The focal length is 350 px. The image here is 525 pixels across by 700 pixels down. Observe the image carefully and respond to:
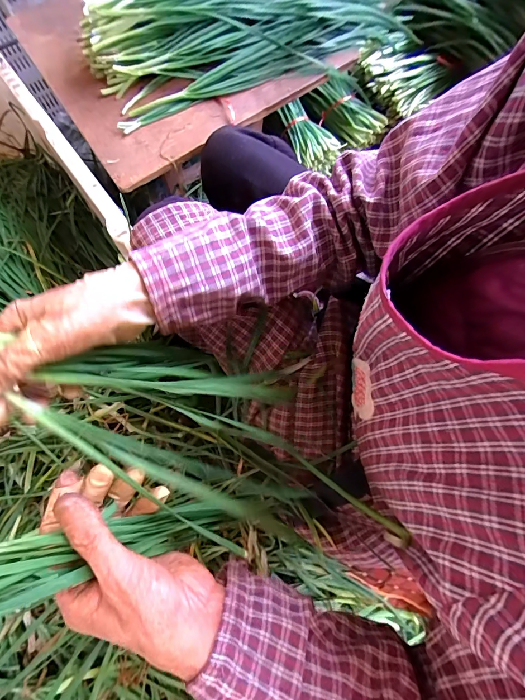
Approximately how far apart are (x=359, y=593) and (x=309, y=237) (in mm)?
481

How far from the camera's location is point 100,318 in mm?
217

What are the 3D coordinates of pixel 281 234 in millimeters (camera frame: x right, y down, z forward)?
(14, -98, 287)

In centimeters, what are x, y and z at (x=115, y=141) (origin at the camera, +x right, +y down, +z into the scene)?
(-21.5, -30.4, 46.5)

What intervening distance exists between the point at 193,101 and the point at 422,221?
0.466m

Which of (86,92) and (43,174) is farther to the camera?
(43,174)

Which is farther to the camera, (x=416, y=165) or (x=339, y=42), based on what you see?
(x=339, y=42)

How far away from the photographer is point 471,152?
21.2cm

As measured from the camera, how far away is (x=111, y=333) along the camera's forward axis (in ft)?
0.755

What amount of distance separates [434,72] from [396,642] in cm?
91.5

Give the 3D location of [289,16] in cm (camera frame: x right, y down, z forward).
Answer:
(3.6, -47.6, 46.9)

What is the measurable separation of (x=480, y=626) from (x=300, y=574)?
1.159ft

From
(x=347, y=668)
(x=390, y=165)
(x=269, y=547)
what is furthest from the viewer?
(x=269, y=547)

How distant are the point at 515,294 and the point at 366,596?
19.54 inches

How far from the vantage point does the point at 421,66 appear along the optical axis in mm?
696

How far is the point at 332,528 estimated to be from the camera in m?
0.422

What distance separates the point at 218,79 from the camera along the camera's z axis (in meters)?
0.470

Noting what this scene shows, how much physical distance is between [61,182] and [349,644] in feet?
3.013

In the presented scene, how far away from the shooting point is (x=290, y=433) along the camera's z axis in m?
0.411

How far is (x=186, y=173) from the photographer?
661 mm

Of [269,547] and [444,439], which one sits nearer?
[444,439]

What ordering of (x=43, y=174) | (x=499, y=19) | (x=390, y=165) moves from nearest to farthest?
(x=390, y=165), (x=499, y=19), (x=43, y=174)

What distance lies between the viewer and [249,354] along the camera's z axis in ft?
1.307
